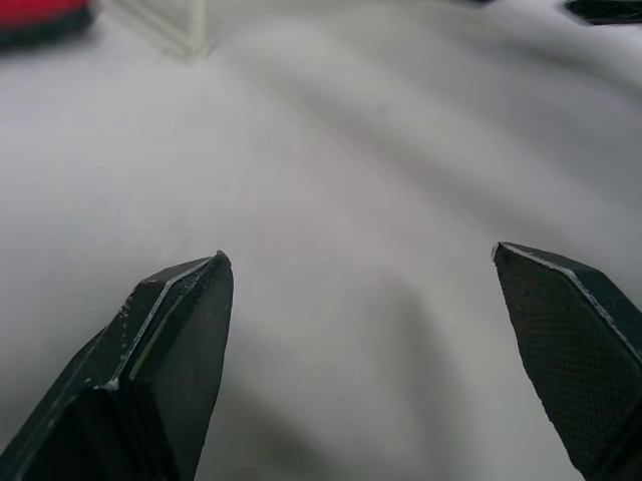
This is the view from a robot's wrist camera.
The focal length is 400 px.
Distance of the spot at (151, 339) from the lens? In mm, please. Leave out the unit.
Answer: 61
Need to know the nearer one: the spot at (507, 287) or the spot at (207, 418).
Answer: spot at (207, 418)
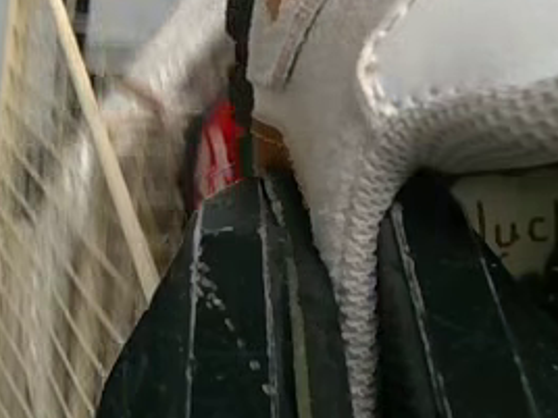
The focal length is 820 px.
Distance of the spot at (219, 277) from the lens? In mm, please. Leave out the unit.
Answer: 66
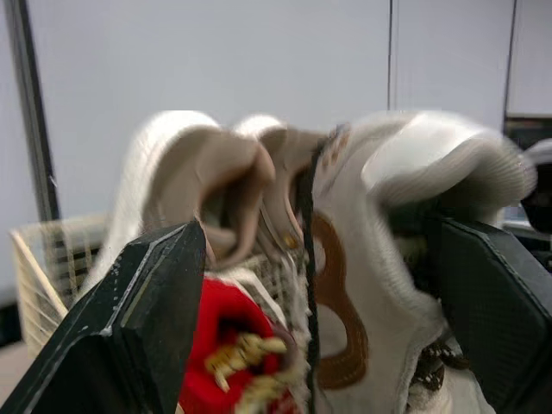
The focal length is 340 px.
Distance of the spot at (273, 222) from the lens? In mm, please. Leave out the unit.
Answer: 282
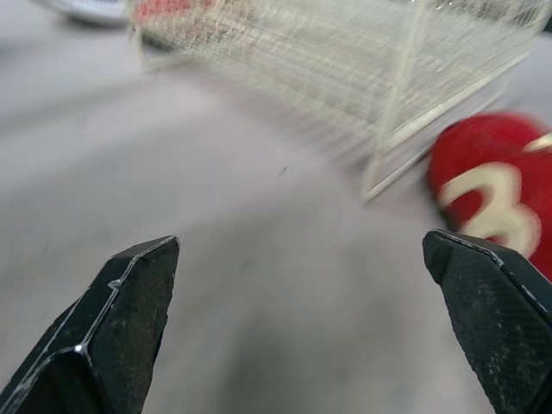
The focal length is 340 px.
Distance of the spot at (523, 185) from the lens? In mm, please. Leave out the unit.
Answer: 131
